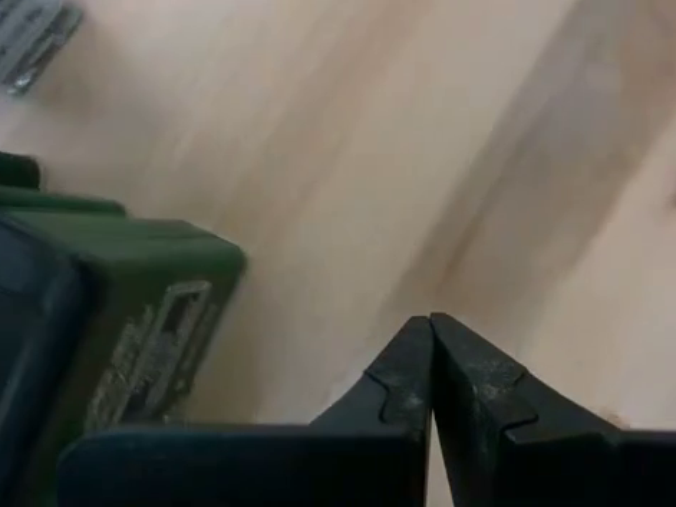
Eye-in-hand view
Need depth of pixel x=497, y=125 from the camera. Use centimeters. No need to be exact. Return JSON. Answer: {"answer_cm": 15}
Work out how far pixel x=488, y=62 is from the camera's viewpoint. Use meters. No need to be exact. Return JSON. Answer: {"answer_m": 0.15}
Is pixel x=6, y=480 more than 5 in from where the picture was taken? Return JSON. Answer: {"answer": false}
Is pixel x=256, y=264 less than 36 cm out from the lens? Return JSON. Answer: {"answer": true}
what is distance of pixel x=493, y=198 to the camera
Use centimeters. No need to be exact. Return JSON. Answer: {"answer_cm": 19}
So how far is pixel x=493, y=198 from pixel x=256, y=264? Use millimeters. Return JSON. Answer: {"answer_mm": 101}
